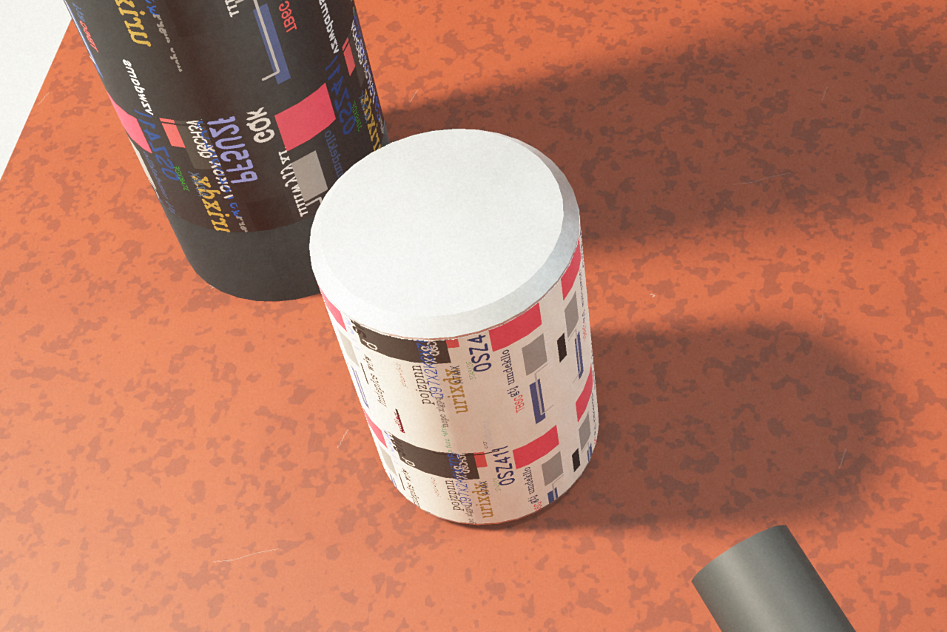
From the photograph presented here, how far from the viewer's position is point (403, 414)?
372mm

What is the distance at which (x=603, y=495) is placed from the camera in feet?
1.38

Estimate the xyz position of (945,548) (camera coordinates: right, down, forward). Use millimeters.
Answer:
(142, 70, 396)

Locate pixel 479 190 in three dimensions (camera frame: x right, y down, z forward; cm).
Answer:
(0.2, -3.4, 35.8)

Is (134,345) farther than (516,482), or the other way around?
(134,345)

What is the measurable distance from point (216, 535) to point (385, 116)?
193 millimetres

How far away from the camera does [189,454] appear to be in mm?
451

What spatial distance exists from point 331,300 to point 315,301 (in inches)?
5.47

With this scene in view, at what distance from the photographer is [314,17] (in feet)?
1.32

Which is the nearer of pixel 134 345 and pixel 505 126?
pixel 134 345

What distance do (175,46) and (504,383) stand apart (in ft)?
0.46

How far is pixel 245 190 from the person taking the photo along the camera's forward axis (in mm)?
438

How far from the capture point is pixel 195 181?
1.435 feet

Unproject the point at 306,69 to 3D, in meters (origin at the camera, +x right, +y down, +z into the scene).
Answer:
(-0.052, -0.077, 0.412)

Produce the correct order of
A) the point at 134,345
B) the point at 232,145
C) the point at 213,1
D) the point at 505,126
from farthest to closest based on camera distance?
the point at 505,126 > the point at 134,345 > the point at 232,145 > the point at 213,1

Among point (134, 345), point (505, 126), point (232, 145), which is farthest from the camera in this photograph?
point (505, 126)

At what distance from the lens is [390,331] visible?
1.109 feet

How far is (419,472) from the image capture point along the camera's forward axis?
0.40 m

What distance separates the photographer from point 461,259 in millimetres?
345

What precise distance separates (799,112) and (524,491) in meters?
0.20

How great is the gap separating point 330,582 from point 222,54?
0.546 ft

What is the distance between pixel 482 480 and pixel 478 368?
5.8 centimetres
